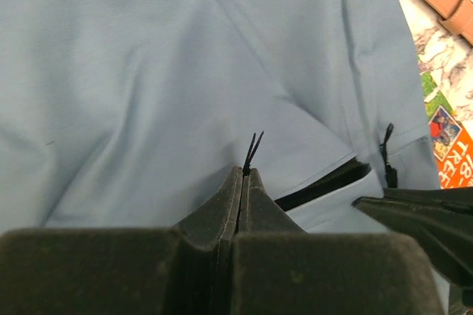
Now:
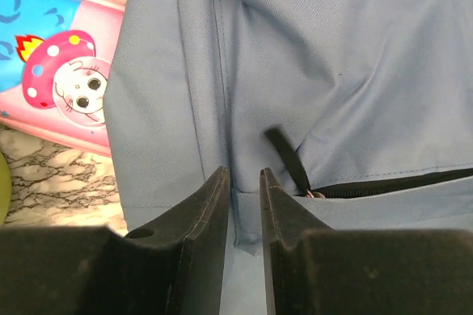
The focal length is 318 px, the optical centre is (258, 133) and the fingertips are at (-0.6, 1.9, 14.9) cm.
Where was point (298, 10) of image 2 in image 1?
out of view
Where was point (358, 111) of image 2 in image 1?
[118, 174]
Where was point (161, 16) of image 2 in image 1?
out of view
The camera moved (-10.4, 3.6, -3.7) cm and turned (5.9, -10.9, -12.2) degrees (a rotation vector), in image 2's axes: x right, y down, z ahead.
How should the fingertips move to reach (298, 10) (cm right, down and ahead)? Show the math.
In image 1: out of view, so can't triangulate
Estimated depth ≈ 17.7 cm
Right of the camera = (x - centre x) * depth / focal length = (298 - 258) * 17.7 / 318 = 2.2 cm
Down from the camera = (y - centre y) * depth / focal length = (10 - 133) * 17.7 / 318 = -6.8 cm
Offset = (right, down, depth) - fingertips = (2.2, -6.8, 17.7) - (-0.6, 1.9, 14.9) = (2.8, -8.7, 2.8) cm
Between the fingers? no
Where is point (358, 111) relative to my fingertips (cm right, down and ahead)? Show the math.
In image 1: (118, 174)
Lens distortion: small
Without the rotation = (118, 174) rotated by (-5.9, 10.9, 12.2) degrees = (175, 181)
Disparity in x = 175 - 358 = -183 px
Pixels from centre = 175 - 258 = -83 px
Depth = (focal length * move right - pixels from centre * move ahead) / disparity = (318 * (-10.4) - (-83) * (-3.7)) / (-183) = (-3307.2 - 307.1) / (-183) = -3614.3 / (-183) = 19.8 cm
Right of the camera = (x - centre x) * depth / focal length = (358 - 258) * 19.8 / 318 = 6.2 cm
Down from the camera = (y - centre y) * depth / focal length = (111 - 133) * 19.8 / 318 = -1.4 cm
Offset = (right, down, depth) - fingertips = (6.2, -1.4, 19.8) - (-0.6, 1.9, 14.9) = (6.8, -3.3, 4.9) cm
Between the fingers? no
